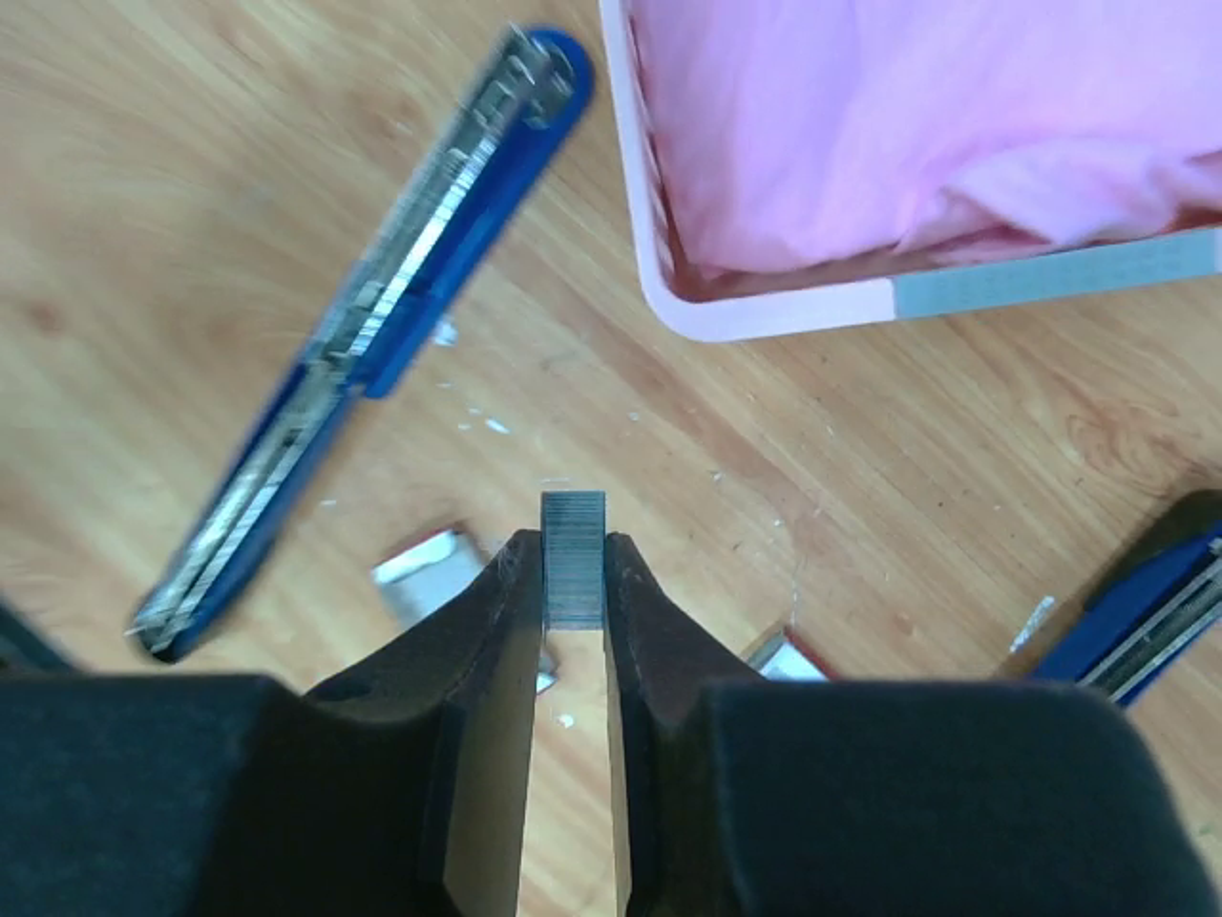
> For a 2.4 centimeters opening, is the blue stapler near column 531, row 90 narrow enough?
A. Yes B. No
B.
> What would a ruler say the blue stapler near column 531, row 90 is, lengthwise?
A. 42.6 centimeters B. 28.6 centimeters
B.
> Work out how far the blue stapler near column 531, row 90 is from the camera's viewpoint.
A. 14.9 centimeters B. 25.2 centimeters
B.
